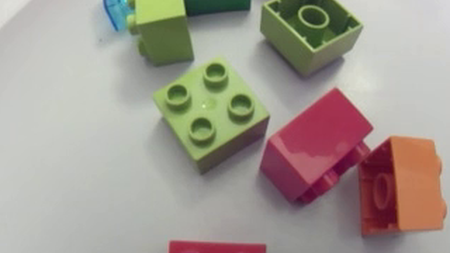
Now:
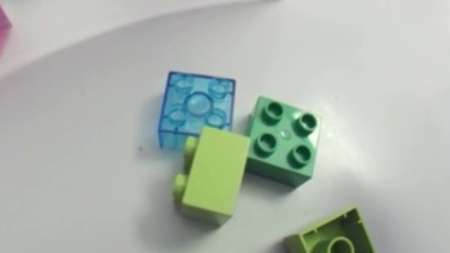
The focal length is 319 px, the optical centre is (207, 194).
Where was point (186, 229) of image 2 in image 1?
[162, 76]
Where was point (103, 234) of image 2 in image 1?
[87, 116]
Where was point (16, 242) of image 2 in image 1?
[12, 169]
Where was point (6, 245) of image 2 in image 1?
[4, 178]
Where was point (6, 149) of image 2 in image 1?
out of view
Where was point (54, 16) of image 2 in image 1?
out of view
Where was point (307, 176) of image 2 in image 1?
out of view
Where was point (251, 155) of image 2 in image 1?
out of view
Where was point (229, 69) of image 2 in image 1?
out of view
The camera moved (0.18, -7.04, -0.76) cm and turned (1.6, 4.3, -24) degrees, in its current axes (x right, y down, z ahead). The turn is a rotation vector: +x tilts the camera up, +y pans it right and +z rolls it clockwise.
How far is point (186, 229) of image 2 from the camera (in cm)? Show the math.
Same point in image 1: (162, 76)
Lens distortion: too large to triangulate
Estimated depth ≈ 14.2 cm
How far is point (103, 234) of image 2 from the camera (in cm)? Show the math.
Same point in image 1: (87, 116)
Lens distortion: too large to triangulate
Estimated depth ≈ 13.8 cm
